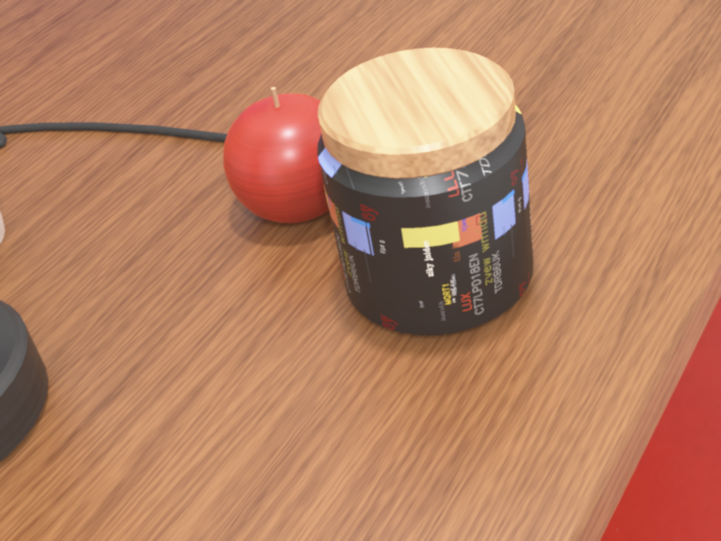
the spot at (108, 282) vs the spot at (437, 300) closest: The spot at (437, 300)
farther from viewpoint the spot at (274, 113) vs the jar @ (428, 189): The spot at (274, 113)
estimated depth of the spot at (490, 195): 0.426 meters
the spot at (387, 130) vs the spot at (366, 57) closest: The spot at (387, 130)
